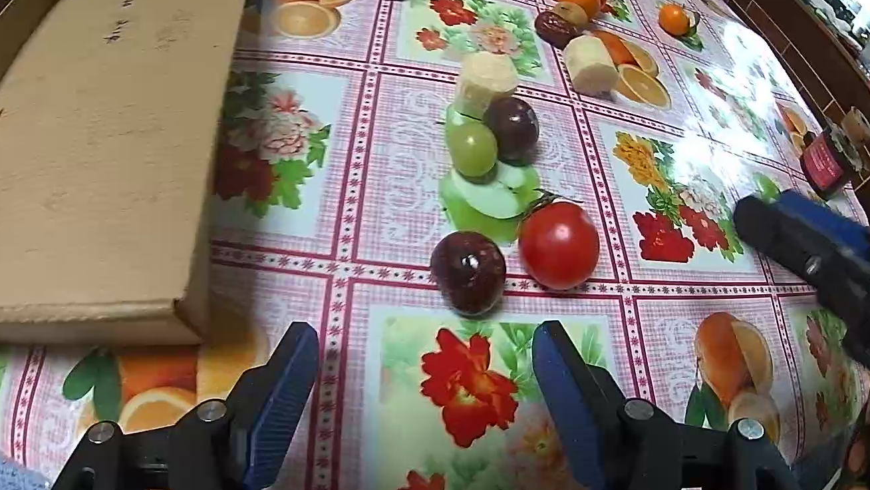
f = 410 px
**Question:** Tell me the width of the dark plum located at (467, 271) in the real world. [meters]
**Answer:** 0.026 m

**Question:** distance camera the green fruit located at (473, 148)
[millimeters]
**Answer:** 177 mm

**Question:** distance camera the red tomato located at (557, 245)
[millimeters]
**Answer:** 148 mm

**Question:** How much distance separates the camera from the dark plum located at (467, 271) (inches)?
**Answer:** 5.5 in

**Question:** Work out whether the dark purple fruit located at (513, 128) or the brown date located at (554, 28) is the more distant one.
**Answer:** the brown date

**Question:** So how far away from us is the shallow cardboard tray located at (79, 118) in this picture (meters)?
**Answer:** 0.142 m

